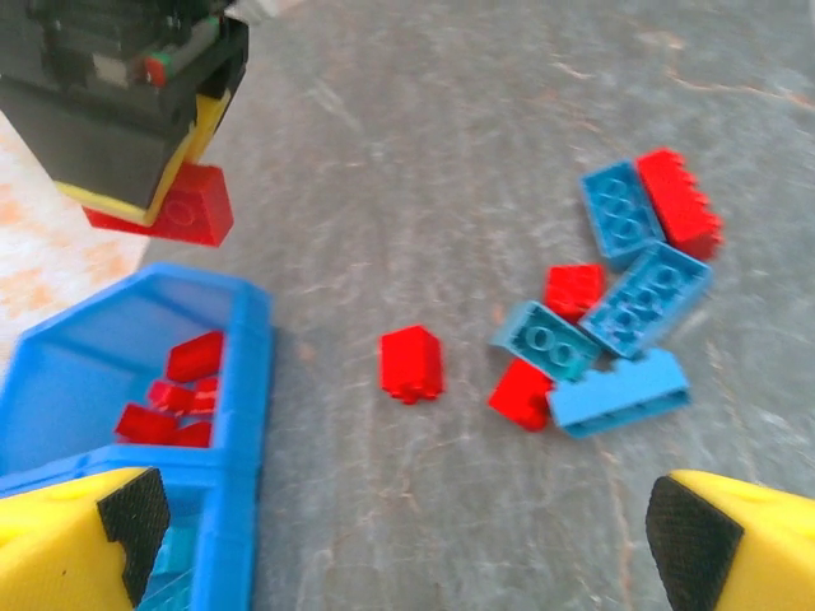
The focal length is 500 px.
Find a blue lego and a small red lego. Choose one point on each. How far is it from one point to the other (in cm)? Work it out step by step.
Blue lego: at (664, 285), depth ≈ 27.5 cm
Small red lego: at (573, 289), depth ≈ 29.6 cm
Offset in the image plane ≈ 4.3 cm
Depth offset = 29.6 - 27.5 = 2.1 cm
Total distance = sqrt(offset in the image plane^2 + depth offset^2) = sqrt(4.3^2 + 2.1^2) = 4.8 cm
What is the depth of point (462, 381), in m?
0.33
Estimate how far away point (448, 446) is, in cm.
31.6
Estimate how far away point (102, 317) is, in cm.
43.7
